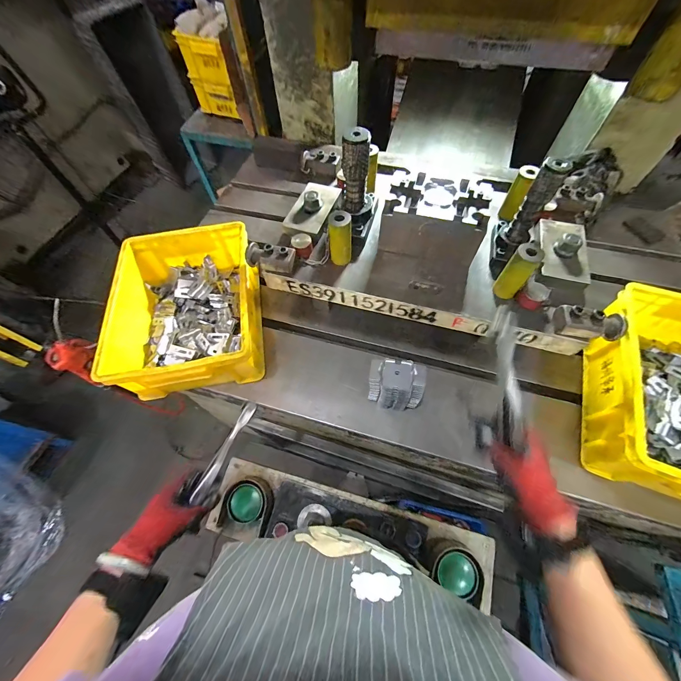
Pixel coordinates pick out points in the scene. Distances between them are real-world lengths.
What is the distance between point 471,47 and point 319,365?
50.6cm

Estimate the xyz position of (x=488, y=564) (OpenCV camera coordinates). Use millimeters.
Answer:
(282, 426, 564)

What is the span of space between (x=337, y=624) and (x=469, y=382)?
447 millimetres

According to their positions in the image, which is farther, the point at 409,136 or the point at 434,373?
the point at 409,136

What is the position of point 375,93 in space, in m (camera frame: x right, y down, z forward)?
(0.188, -1.312, 1.575)

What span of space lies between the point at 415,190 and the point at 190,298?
522 millimetres

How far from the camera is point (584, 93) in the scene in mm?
827

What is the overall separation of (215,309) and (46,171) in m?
2.065

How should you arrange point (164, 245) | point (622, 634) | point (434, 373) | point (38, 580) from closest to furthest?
point (622, 634)
point (434, 373)
point (164, 245)
point (38, 580)

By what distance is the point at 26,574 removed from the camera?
1339 mm

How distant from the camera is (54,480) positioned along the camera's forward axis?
1.457 m

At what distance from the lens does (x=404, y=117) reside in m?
1.124

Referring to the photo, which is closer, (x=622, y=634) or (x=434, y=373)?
(x=622, y=634)

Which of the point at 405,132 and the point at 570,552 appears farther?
the point at 405,132

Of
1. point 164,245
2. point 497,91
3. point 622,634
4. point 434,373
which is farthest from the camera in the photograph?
point 497,91

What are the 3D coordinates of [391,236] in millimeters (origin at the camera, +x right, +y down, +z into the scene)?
(100, -205, 584)

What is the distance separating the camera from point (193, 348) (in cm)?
58.8

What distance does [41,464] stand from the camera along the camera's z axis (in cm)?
142.6

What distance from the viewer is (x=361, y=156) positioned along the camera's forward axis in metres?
0.500

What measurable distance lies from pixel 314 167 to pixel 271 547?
751 millimetres

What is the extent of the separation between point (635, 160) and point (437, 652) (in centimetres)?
109.0

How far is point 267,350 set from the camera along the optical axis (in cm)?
63.7

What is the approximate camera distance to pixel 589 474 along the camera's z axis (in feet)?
1.678
